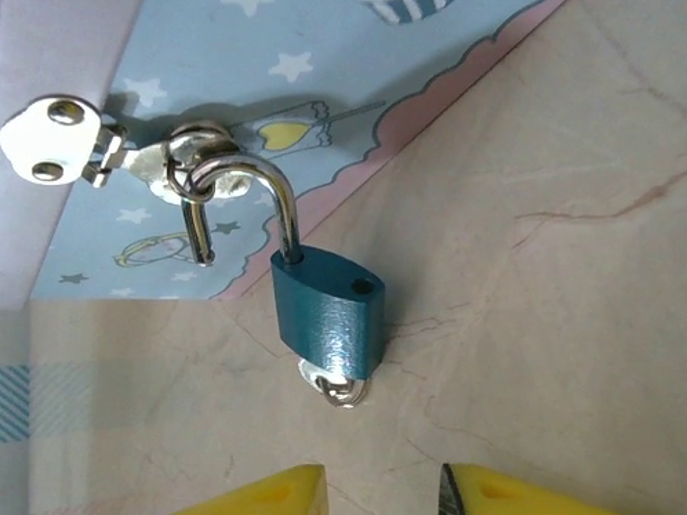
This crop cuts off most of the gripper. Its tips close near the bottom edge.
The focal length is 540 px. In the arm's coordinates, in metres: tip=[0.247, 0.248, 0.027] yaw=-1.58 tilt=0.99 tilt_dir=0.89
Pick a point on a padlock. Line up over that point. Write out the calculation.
Padlock: at (330, 316)
Where the gripper would land: (458, 474)
Offset right in the image ≈ -0.016 m
Offset up in the image ≈ 0.031 m
Image right, in the arm's axes = (cos(yaw), sin(yaw)) = (cos(-1.58), sin(-1.58)) = (-0.009, -1.000)
Image up, in the arm's axes = (-sin(yaw), cos(yaw)) = (1.000, -0.009)
Move = offset right × image right + offset up × image up = -0.016 × (-0.009, -1.000) + 0.031 × (1.000, -0.009) = (0.031, 0.016) m
Target = tip + move = (0.247, 0.248) + (0.031, 0.016) = (0.278, 0.264) m
Length of the move = √(0.031² + 0.016²) = 0.035 m
Already lined up (within 0.02 m)? 0.035 ≥ 0.02, so no
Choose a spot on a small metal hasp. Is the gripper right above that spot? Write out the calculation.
Small metal hasp: at (54, 141)
Where the gripper would land: (458, 474)
Offset right in the image ≈ -0.022 m
Offset up in the image ≈ 0.058 m
Image right, in the arm's axes = (cos(yaw), sin(yaw)) = (cos(-1.58), sin(-1.58)) = (-0.009, -1.000)
Image up, in the arm's axes = (-sin(yaw), cos(yaw)) = (1.000, -0.009)
Move = offset right × image right + offset up × image up = -0.022 × (-0.009, -1.000) + 0.058 × (1.000, -0.009) = (0.058, 0.021) m
Target = tip + move = (0.247, 0.248) + (0.058, 0.021) = (0.305, 0.269) m
Length of the move = √(0.058² + 0.021²) = 0.062 m
Lined up (within 0.02 m)? 0.062 ≥ 0.02, so no
